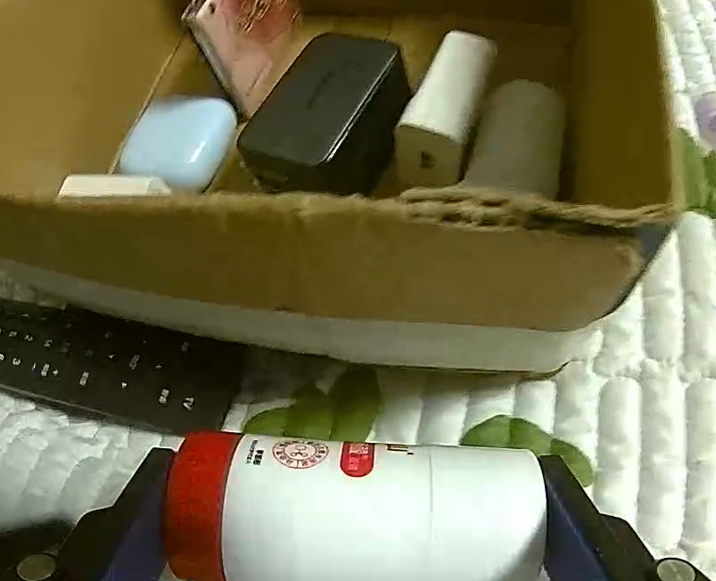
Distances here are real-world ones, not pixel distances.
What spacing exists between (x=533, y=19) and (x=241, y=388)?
0.705 ft

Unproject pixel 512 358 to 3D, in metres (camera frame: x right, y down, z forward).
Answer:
(0.043, 0.019, 0.148)

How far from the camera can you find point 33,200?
0.104 m

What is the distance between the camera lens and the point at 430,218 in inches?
3.46

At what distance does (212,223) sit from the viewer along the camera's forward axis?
0.326 ft

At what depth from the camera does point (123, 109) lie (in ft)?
0.799

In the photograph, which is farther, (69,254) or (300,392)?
(300,392)

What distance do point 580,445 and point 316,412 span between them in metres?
0.088

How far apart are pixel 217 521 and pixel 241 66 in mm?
187

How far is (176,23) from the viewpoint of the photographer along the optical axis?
10.68 inches

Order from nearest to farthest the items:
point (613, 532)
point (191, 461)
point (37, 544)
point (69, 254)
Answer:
1. point (613, 532)
2. point (191, 461)
3. point (69, 254)
4. point (37, 544)

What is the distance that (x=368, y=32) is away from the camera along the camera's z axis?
24.9cm

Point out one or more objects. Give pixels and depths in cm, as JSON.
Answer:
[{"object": "red cap", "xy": [197, 509], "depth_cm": 9.7}, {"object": "black case", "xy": [327, 116], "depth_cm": 18.7}, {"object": "pink patterned card", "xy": [247, 0], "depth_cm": 20.7}, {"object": "light blue case", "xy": [180, 143], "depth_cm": 21.6}, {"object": "white power bank", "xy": [448, 107], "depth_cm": 17.9}, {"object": "cardboard box", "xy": [358, 267], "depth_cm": 10.6}]

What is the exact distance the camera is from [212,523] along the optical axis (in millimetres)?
96

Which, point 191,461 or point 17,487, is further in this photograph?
point 17,487

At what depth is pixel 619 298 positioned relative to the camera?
10.4cm

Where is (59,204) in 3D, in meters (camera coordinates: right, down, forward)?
(-0.063, -0.019, 0.103)

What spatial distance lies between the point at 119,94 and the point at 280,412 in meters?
0.174
